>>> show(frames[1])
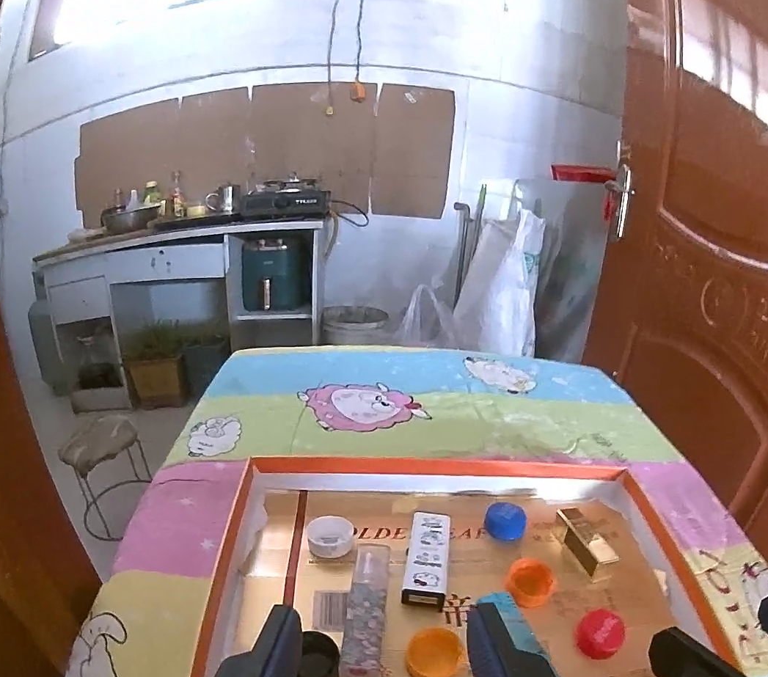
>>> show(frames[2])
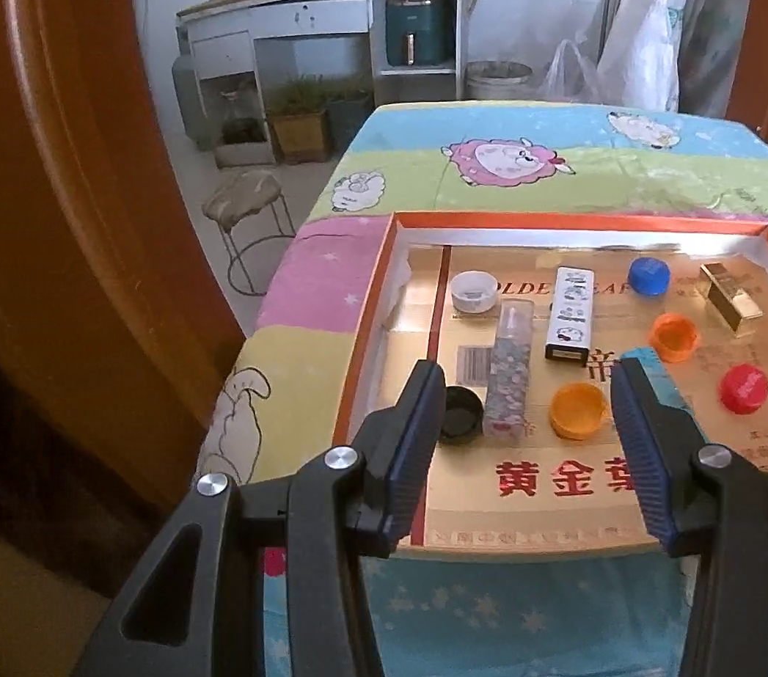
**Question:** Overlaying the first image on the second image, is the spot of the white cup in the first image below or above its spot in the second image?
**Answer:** below

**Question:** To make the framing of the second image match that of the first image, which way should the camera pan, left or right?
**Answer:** right

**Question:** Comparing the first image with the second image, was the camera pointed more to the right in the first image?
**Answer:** yes

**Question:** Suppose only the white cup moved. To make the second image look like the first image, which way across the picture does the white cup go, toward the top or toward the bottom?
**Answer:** toward the bottom

